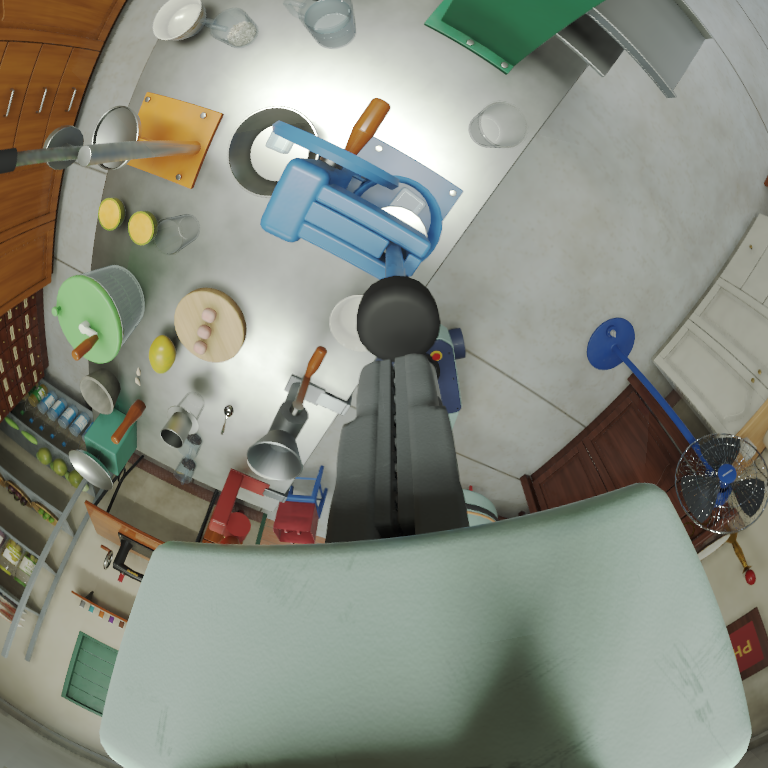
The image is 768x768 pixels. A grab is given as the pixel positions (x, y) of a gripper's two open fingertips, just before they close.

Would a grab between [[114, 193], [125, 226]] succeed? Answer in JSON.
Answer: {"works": true}

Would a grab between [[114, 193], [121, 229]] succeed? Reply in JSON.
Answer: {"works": true}

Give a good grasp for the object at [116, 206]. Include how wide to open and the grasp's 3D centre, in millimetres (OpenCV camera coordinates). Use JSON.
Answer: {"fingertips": [[114, 192], [120, 230]], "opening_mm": 90, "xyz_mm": [-580, -376, 507]}

